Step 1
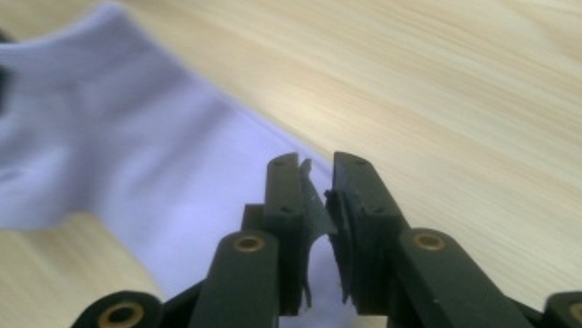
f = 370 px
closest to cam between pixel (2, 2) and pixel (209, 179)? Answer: pixel (209, 179)
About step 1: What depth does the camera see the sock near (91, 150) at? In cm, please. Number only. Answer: 16.7
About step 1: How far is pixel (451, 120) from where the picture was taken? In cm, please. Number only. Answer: 16.0
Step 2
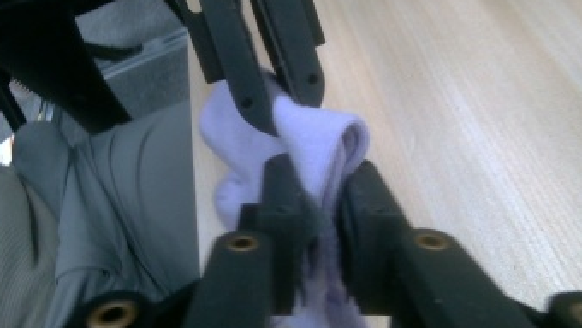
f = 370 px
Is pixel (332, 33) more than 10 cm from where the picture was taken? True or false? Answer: true
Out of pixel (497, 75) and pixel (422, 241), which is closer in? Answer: pixel (422, 241)
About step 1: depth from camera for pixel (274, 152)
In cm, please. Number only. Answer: 17.2
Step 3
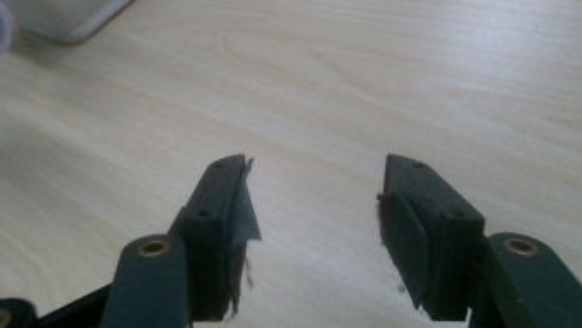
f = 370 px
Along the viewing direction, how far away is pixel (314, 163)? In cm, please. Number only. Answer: 18.8
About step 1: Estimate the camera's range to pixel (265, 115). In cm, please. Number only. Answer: 18.0
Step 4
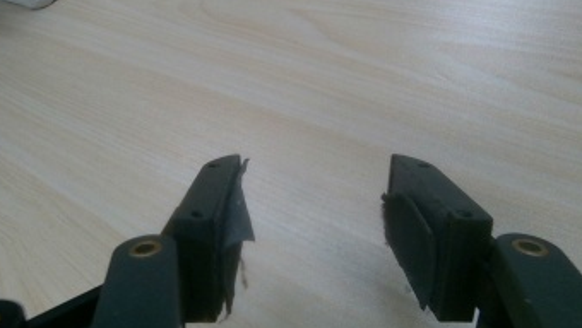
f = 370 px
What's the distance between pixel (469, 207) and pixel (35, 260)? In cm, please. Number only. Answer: 16.8
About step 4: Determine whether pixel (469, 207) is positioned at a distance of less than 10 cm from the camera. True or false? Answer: true
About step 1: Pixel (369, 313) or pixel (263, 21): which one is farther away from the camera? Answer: pixel (263, 21)
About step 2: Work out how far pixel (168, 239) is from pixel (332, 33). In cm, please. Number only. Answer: 19.6
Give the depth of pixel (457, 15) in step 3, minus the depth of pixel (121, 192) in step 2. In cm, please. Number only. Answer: -8.2
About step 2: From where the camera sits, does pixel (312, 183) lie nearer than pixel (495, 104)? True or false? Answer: true
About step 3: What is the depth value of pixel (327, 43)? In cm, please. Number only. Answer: 23.8
